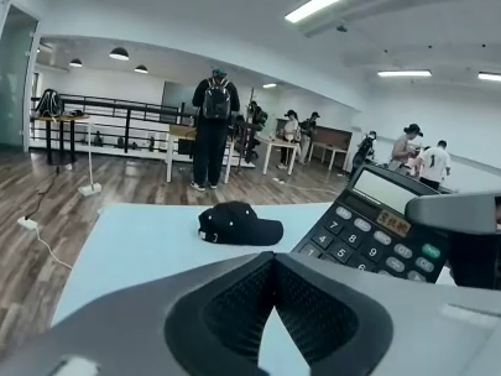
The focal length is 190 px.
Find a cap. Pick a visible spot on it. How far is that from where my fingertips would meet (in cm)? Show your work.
Where the fingertips would meet: pixel (286, 248), depth: about 11.0 cm
Cap: pixel (239, 223), depth: about 53.7 cm
Forward = object depth - fingertip depth = 53.7 - 11.0 = 42.7 cm
Right of the fingertips: about -11.2 cm
Down from the fingertips: about 12.7 cm
Total distance = sqrt(forward^2 + right^2 + down^2) = sqrt(42.7^2 + (-11.2)^2 + 12.7^2) = 45.9 cm
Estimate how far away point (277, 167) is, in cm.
473.5
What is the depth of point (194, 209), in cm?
68.7
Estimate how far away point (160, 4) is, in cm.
238.4
